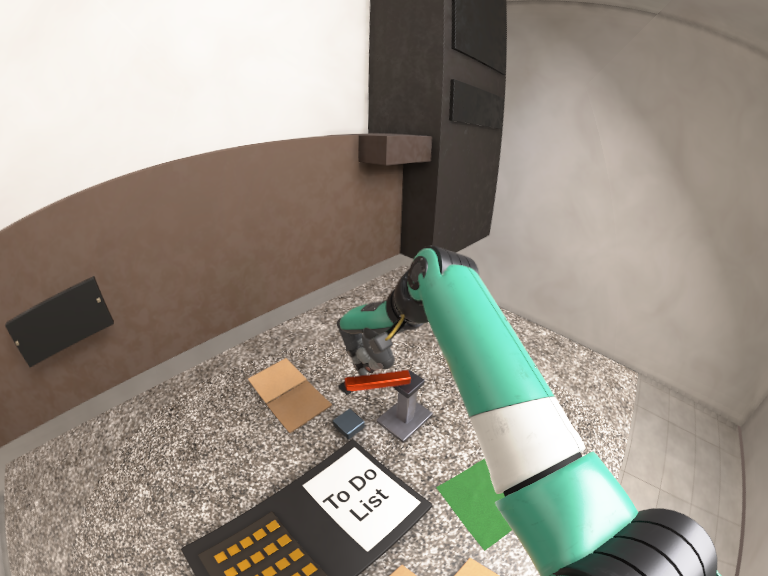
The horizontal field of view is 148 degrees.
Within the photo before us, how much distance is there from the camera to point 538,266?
2.105m

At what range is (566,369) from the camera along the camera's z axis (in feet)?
2.350

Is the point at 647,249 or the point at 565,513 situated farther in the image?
the point at 647,249

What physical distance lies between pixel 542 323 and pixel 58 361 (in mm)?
2859

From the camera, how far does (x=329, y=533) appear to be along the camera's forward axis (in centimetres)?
36.9

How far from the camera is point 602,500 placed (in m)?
0.117

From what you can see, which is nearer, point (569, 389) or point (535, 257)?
point (569, 389)

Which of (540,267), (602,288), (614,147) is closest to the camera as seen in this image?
(614,147)

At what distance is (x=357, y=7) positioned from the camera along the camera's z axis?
0.881 m

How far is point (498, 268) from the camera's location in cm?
237.8

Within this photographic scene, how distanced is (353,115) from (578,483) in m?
1.367

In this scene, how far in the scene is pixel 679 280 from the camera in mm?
1295

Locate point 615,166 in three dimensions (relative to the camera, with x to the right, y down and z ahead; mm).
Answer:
(1504, -789, 1409)

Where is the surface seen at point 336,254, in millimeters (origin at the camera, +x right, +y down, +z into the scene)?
(-179, -126, 1110)

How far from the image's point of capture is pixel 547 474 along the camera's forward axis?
0.154 m

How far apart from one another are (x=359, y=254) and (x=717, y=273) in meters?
2.284

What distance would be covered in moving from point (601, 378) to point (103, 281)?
4.540 ft

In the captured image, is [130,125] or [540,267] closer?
[130,125]

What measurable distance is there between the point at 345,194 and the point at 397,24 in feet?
2.572

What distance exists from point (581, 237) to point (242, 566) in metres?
2.346

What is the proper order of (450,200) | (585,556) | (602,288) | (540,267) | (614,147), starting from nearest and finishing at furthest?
(585,556), (450,200), (614,147), (602,288), (540,267)

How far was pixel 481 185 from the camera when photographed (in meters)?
1.372

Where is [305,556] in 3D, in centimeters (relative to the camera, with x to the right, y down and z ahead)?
(-12.5, 42.7, 32.5)
